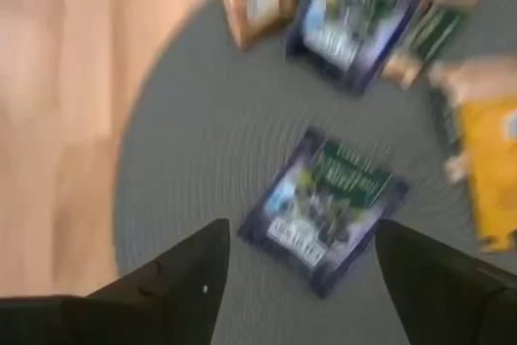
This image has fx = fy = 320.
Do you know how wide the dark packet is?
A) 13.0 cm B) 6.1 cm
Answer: B) 6.1 cm
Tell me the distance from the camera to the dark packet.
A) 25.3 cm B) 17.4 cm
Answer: B) 17.4 cm
